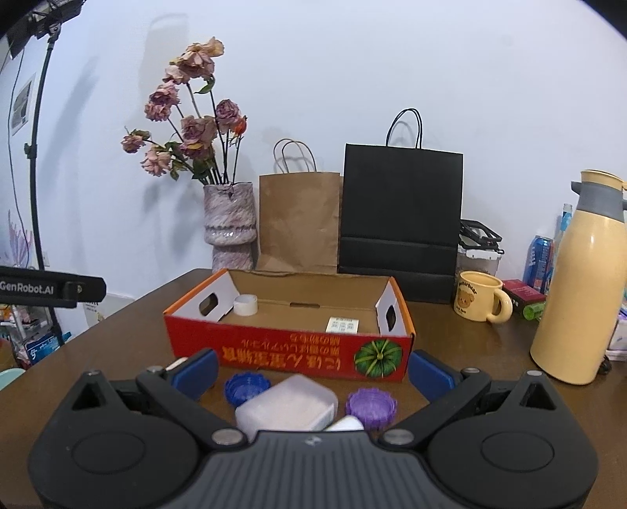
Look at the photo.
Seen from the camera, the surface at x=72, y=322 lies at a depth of 115 centimeters.
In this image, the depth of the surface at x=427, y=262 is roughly 59 centimeters.
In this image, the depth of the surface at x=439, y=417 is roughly 6 centimeters.
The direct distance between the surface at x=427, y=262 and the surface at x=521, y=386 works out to 55 centimeters.
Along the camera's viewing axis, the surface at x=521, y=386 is 7 centimeters out.
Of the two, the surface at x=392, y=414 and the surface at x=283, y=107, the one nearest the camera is the surface at x=392, y=414.
